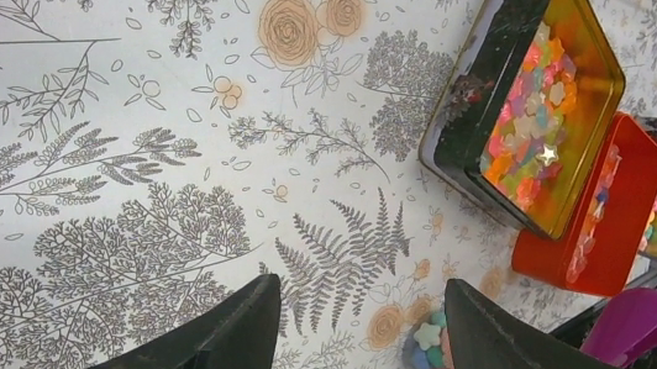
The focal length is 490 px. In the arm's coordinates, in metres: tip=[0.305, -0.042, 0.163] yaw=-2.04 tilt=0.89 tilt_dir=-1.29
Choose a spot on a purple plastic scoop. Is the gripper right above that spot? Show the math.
Purple plastic scoop: at (642, 317)
Going straight down, the gripper lands at: (175, 196)
Gap right in the picture ≈ 0.264 m
Gap up in the picture ≈ -0.102 m
Picture right, in the arm's axes = (cos(yaw), sin(yaw)) = (cos(-2.04), sin(-2.04)) = (-0.452, -0.892)
Picture up, in the arm's axes = (-sin(yaw), cos(yaw)) = (0.892, -0.452)
Move = gap right × picture right + gap up × picture up = 0.264 × (-0.452, -0.892) + (-0.102) × (0.892, -0.452) = (-0.210, -0.189) m
New position = tip + move = (0.305, -0.042) + (-0.210, -0.189) = (0.095, -0.231) m
Distance to move = √((-0.210)² + (-0.189)²) = 0.283 m
Lined up (within 0.02 m)? 0.283 ≥ 0.02, so no
